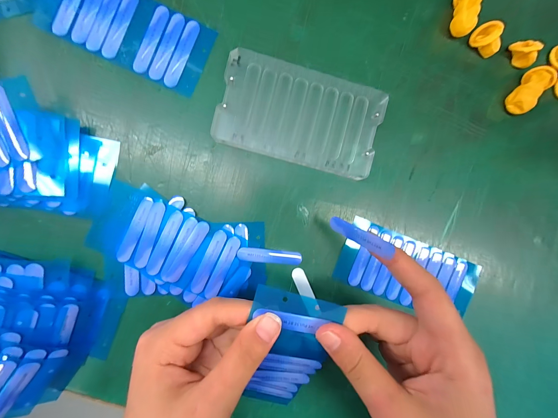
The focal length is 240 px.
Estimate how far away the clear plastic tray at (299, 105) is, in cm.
18.4
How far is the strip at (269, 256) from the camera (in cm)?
18.9
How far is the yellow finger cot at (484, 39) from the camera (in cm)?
19.0
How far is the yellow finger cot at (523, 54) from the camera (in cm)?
19.3
